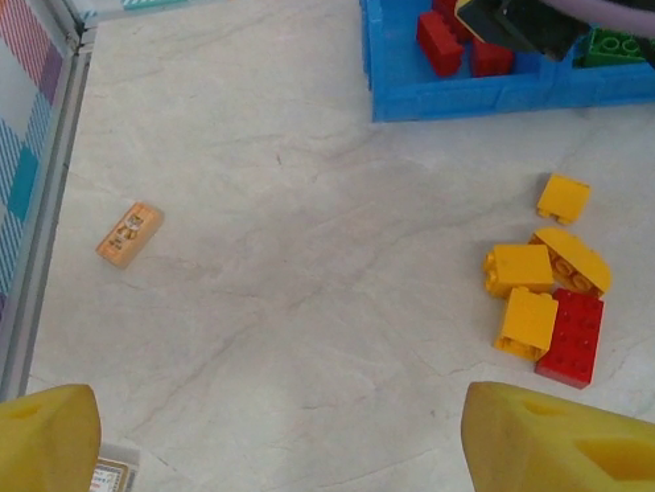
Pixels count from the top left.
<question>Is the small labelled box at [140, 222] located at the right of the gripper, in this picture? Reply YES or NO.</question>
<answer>NO</answer>
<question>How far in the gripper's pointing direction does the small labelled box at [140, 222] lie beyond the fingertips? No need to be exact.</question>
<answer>About 14 inches</answer>
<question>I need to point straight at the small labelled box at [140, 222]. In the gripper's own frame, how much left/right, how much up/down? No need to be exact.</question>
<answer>Left: 5 inches; down: 6 inches</answer>
